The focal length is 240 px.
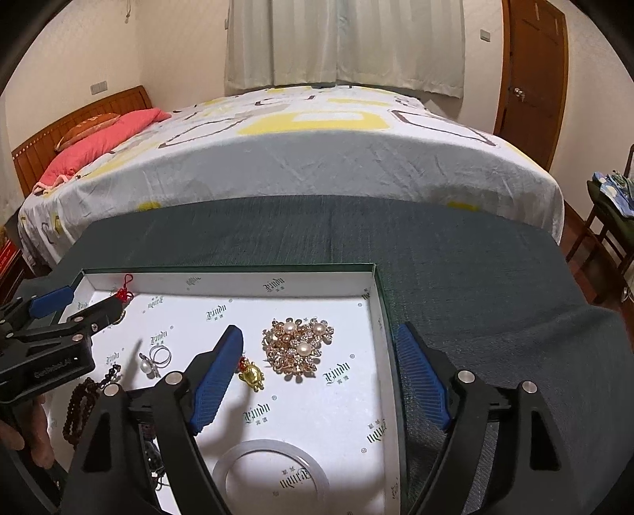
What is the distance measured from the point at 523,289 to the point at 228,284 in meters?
0.29

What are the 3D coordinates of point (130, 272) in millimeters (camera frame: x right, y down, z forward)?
(-183, 7, 182)

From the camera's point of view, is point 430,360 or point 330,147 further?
point 330,147

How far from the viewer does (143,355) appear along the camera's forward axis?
0.14m

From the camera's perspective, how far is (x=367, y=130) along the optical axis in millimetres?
307

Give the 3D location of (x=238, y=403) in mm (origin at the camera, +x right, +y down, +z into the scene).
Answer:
(-53, 90, 134)

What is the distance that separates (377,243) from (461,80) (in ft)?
5.77

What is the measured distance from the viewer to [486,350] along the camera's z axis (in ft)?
0.50

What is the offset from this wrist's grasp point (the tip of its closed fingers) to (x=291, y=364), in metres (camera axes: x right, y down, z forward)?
(-0.021, 0.030, 0.023)

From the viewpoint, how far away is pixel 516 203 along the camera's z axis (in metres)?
0.32

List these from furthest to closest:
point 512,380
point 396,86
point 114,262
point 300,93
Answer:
1. point 396,86
2. point 300,93
3. point 114,262
4. point 512,380

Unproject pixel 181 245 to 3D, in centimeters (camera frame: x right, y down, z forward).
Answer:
(-18.2, -2.6, 28.1)

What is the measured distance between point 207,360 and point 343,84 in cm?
172.5

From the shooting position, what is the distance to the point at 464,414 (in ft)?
0.17

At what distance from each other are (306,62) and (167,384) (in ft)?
5.71

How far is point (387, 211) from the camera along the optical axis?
0.31 meters

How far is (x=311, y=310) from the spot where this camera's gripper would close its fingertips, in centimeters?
5.6

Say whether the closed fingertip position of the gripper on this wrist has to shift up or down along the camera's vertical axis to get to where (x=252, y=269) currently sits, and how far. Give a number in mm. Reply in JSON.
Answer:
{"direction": "up", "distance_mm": 34}

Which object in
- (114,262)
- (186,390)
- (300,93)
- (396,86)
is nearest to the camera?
(186,390)

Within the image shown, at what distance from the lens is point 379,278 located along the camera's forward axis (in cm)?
16.0

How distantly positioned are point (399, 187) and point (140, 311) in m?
0.36

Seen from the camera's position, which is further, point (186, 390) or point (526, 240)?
point (526, 240)

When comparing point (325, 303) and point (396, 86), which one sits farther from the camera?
point (396, 86)

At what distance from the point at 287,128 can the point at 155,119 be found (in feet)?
4.44

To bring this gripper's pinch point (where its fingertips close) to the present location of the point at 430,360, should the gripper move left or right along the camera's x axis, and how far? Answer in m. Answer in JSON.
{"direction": "right", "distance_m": 0.041}

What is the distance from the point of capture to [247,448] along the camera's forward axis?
108 mm

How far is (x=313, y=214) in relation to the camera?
0.31 meters
